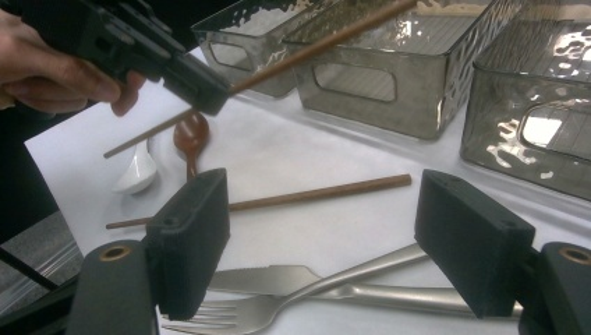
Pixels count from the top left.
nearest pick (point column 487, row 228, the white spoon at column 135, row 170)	point column 487, row 228
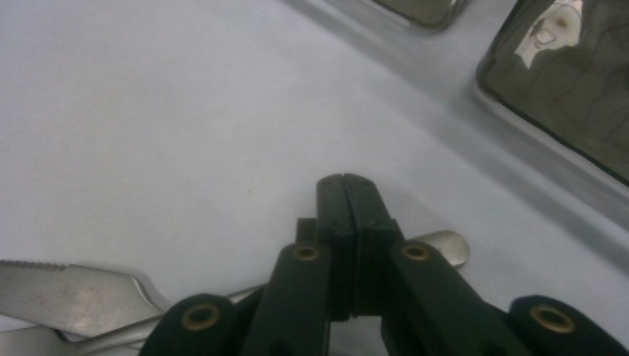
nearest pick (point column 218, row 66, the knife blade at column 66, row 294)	the knife blade at column 66, row 294
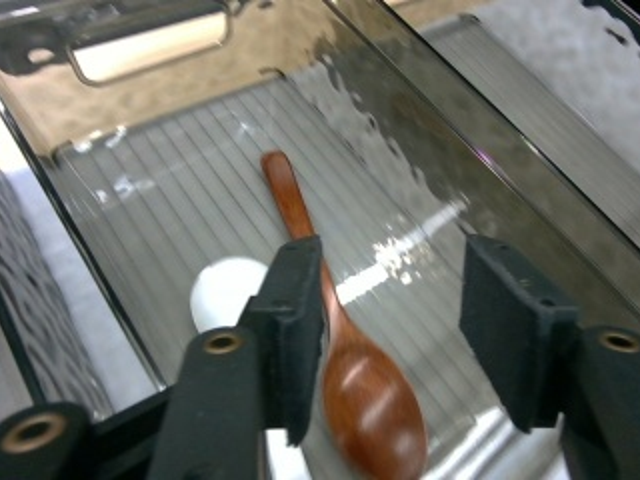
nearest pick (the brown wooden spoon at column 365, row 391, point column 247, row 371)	point column 247, row 371
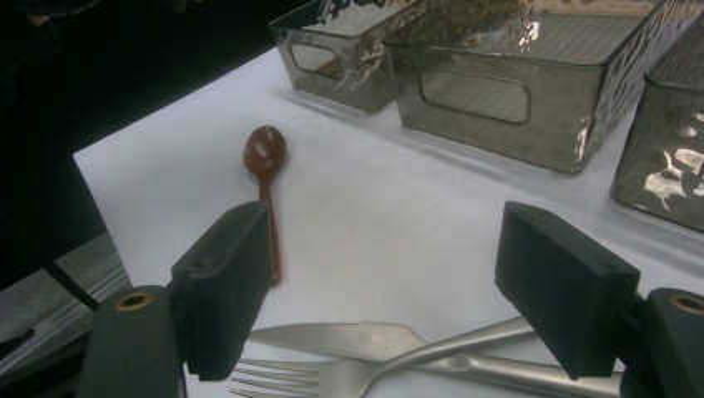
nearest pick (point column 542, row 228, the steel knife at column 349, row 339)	point column 542, row 228
